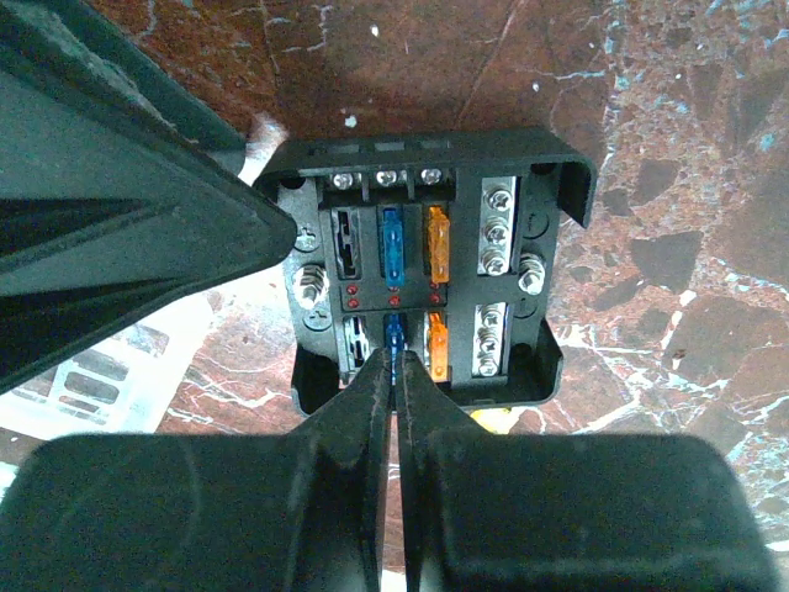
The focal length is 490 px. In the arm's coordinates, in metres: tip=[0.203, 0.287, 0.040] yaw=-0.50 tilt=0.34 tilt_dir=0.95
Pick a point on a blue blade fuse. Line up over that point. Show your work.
Blue blade fuse: at (396, 333)
Going straight down, the gripper lands at: (379, 347)
Gap right in the image: about 0.006 m
Gap up in the image: about 0.006 m
Image right, in the arm's axes = (cos(yaw), sin(yaw)) = (cos(-0.50), sin(-0.50)) = (0.878, -0.479)
Image up, in the arm's axes = (-sin(yaw), cos(yaw)) = (0.479, 0.878)
Move = gap right * image right + gap up * image up = 0.006 * (0.878, -0.479) + 0.006 * (0.479, 0.878) = (0.008, 0.002) m
Target = tip + move = (0.203, 0.287) + (0.008, 0.002) = (0.211, 0.289) m
Distance to move = sqrt(0.008^2 + 0.002^2) = 0.008 m
Lined up to begin with (within 0.02 m)? 0.008 < 0.02, so yes
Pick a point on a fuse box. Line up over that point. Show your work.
Fuse box: at (423, 253)
Going straight down, the gripper lands at: (379, 347)
Gap right in the image: about 0.013 m
Gap up in the image: about 0.033 m
Image right, in the arm's axes = (cos(yaw), sin(yaw)) = (cos(-0.50), sin(-0.50)) = (0.878, -0.479)
Image up, in the arm's axes = (-sin(yaw), cos(yaw)) = (0.479, 0.878)
Move = gap right * image right + gap up * image up = 0.013 * (0.878, -0.479) + 0.033 * (0.479, 0.878) = (0.027, 0.023) m
Target = tip + move = (0.203, 0.287) + (0.027, 0.023) = (0.230, 0.310) m
Distance to move = sqrt(0.027^2 + 0.023^2) = 0.035 m
Lined up to begin with (within 0.02 m)? 0.035 >= 0.02, so no
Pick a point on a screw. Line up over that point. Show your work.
Screw: at (499, 200)
Going straight down, the gripper lands at: (379, 347)
Gap right in the image: about 0.033 m
Gap up in the image: about 0.049 m
Image right, in the arm's axes = (cos(yaw), sin(yaw)) = (cos(-0.50), sin(-0.50)) = (0.878, -0.479)
Image up, in the arm's axes = (-sin(yaw), cos(yaw)) = (0.479, 0.878)
Move = gap right * image right + gap up * image up = 0.033 * (0.878, -0.479) + 0.049 * (0.479, 0.878) = (0.052, 0.027) m
Target = tip + move = (0.203, 0.287) + (0.052, 0.027) = (0.255, 0.314) m
Distance to move = sqrt(0.052^2 + 0.027^2) = 0.059 m
Lined up to begin with (within 0.02 m)? 0.059 >= 0.02, so no
